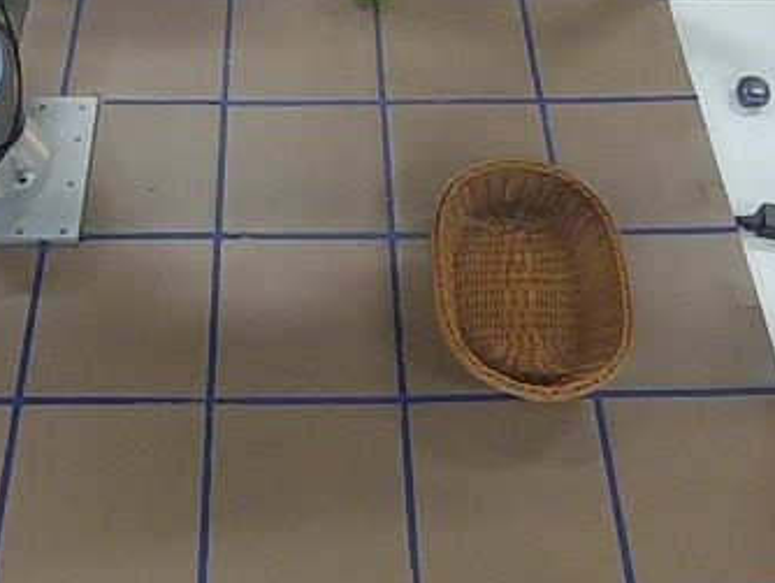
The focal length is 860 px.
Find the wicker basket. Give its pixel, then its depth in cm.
(534, 300), 111.1 cm
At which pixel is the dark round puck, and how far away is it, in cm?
(750, 91), 138.7 cm
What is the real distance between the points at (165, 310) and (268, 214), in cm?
19.7
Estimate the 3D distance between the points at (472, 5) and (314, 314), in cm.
62.3
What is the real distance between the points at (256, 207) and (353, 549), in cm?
48.1
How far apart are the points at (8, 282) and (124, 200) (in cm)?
19.5
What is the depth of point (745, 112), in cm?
138.0
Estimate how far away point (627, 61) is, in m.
1.339
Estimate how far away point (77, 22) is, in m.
1.387
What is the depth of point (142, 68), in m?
1.338
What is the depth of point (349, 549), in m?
0.974
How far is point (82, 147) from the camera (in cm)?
124.7
